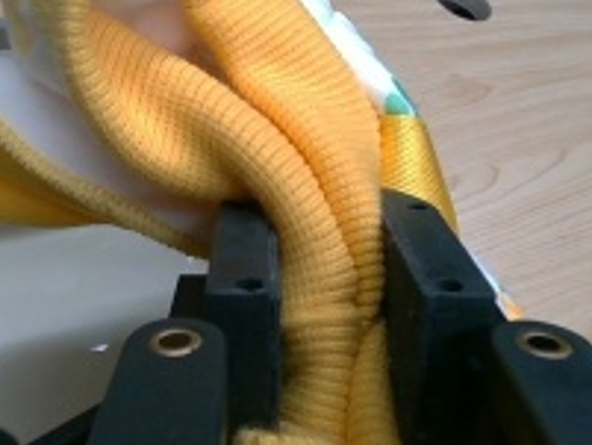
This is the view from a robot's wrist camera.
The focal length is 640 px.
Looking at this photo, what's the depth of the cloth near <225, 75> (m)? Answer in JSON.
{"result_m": 0.097}

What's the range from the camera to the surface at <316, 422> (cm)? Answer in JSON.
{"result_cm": 8.8}

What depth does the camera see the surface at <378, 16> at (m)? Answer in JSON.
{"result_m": 0.447}

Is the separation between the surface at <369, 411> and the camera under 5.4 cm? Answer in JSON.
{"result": false}

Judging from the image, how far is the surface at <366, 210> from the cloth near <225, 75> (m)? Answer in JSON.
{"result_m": 0.030}

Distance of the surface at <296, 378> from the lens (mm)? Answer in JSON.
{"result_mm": 90}

